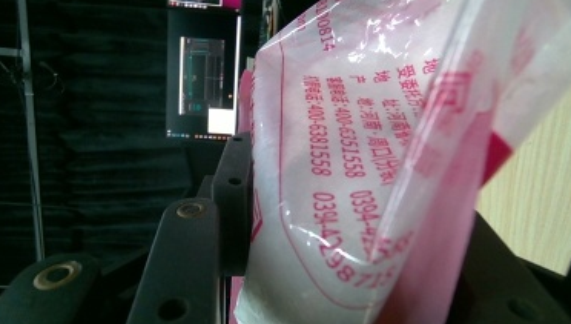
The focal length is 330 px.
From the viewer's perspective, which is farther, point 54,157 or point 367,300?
point 54,157

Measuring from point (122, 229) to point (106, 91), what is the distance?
91.7 centimetres

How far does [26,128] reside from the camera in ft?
6.723

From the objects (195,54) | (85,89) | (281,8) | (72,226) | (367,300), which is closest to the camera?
(367,300)

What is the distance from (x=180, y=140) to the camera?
1.921 meters

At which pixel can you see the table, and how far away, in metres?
[554, 198], 0.238 metres

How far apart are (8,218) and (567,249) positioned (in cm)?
285.1

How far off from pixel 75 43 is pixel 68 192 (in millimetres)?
953

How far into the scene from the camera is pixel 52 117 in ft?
6.707

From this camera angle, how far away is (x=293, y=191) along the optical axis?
74 mm

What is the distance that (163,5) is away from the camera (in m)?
1.907

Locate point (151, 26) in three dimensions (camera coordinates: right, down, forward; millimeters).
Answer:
(-797, -801, 1938)

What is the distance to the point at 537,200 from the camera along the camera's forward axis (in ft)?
0.820

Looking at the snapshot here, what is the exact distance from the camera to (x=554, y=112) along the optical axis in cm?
24.0

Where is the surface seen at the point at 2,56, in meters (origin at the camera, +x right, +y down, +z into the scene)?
(-1.708, -0.639, 1.947)

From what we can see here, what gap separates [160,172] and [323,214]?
223.5cm

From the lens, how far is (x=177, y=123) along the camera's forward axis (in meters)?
1.895

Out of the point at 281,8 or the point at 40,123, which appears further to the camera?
the point at 40,123

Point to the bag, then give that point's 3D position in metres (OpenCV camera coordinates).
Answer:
(355, 166), at (0.016, 0.001, 0.075)
